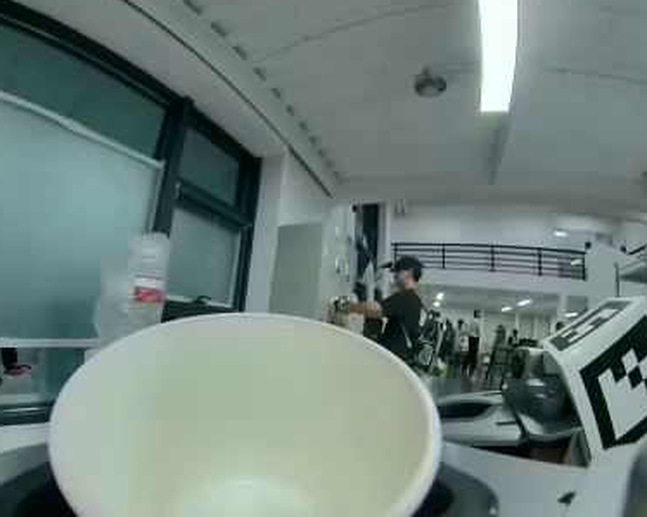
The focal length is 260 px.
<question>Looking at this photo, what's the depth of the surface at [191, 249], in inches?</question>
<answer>Roughly 67 inches.</answer>
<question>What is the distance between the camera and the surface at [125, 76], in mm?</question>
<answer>Looks like 1248 millimeters.</answer>
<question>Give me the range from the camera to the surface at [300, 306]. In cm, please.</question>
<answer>That's 192 centimeters.</answer>
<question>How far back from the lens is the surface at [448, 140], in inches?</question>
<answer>97 inches from the camera.</answer>
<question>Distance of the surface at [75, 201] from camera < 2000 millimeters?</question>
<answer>yes</answer>
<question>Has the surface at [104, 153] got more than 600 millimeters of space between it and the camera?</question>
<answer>yes</answer>
